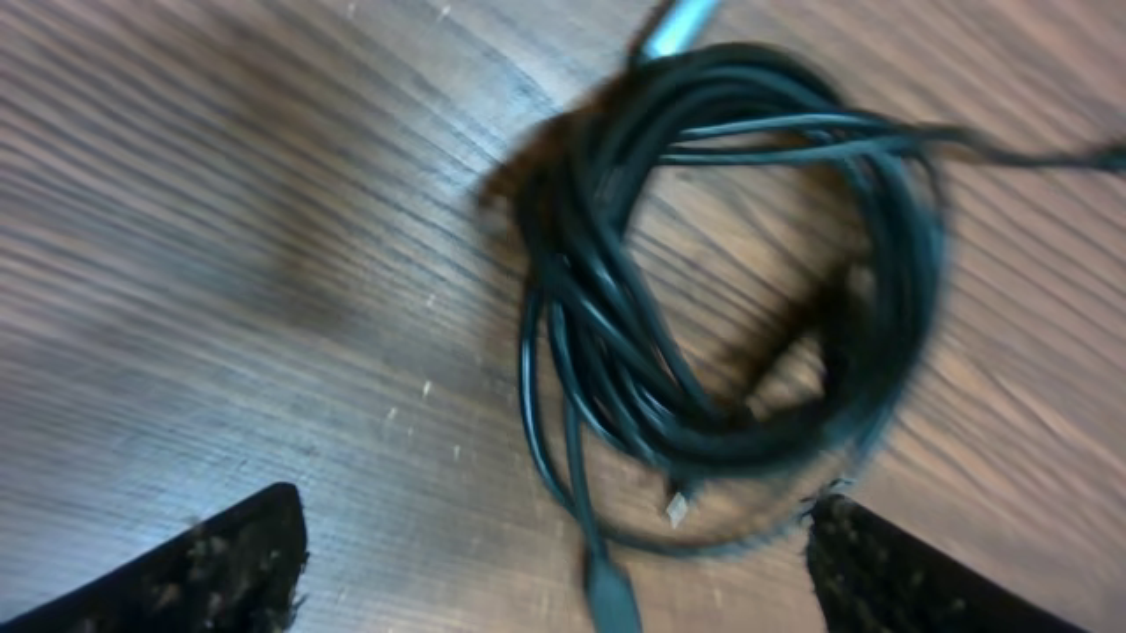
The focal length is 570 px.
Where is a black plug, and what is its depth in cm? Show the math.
Position in the image: (611, 603)
Opposite edges: (588, 600), (632, 589)
Span in the image = √((632 - 588)² + (600 - 589)²) = 45 px
Physical span ≈ 1.4 cm
Depth = focal length × physical span / span in the image = 570 × 1.4 / 45 = 17.7 cm
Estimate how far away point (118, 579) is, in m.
0.06
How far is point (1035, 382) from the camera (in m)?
0.22
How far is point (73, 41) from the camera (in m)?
0.11
